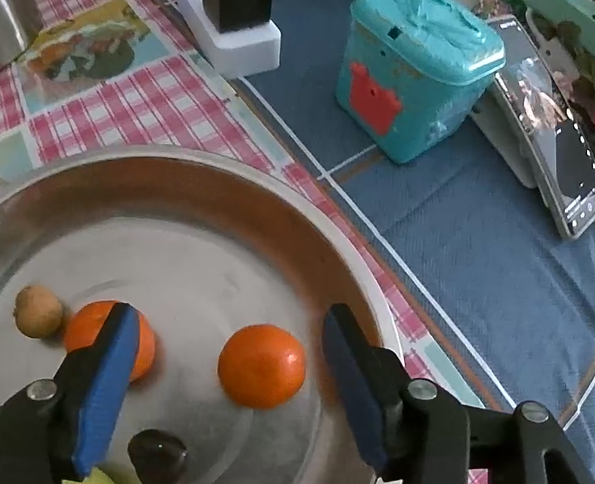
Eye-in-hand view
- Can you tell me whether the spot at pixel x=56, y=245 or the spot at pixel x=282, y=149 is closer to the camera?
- It looks like the spot at pixel x=56, y=245 is nearer.
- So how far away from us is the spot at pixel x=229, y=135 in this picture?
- Around 9.4 inches.
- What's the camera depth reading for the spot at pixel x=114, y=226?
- Around 7.8 inches.
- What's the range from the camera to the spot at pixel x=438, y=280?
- Its depth is about 8.6 inches.
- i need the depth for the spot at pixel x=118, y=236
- Roughly 7.8 inches.
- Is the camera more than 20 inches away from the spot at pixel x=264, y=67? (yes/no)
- no
